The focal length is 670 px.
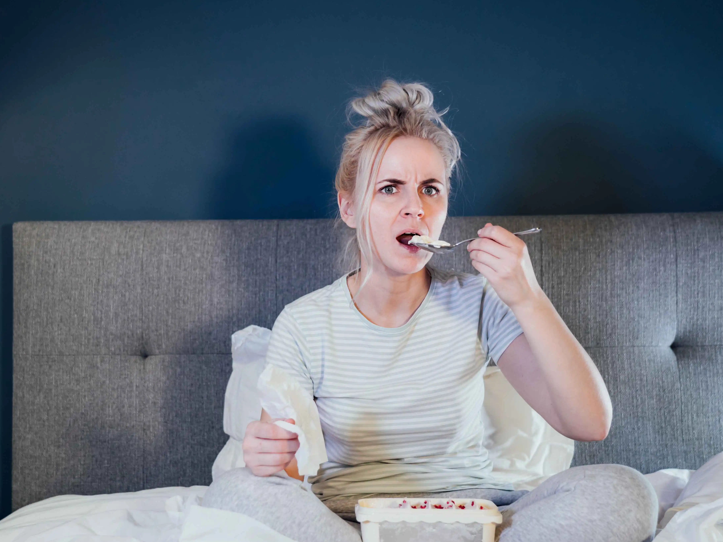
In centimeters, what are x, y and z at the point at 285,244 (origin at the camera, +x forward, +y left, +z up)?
(178, 20, 7)

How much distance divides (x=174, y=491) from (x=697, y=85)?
180 cm

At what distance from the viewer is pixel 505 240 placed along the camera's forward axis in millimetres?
1162

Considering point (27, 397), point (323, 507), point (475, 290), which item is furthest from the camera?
point (27, 397)

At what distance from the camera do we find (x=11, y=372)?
72.4 inches

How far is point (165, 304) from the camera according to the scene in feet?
5.79

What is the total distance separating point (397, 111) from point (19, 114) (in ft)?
3.80

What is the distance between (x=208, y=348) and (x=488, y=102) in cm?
104

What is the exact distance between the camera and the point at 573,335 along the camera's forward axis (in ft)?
4.62

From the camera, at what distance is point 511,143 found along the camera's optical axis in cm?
193

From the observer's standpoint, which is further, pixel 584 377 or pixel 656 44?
pixel 656 44

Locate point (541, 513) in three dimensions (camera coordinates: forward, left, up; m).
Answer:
(0.98, -0.27, -0.36)

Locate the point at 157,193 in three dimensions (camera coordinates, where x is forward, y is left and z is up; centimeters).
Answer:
(190, 58, 22)

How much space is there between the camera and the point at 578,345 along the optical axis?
1.15 metres

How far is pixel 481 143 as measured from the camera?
1924mm

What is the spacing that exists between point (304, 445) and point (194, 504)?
7.9 inches

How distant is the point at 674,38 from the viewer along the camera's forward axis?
196 cm

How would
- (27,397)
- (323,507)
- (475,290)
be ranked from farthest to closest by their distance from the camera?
(27,397), (475,290), (323,507)

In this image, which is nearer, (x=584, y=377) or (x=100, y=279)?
(x=584, y=377)

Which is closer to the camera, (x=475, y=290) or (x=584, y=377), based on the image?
(x=584, y=377)

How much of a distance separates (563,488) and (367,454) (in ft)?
1.29

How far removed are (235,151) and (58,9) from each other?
642 mm

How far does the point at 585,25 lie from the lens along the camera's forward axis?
76.8 inches
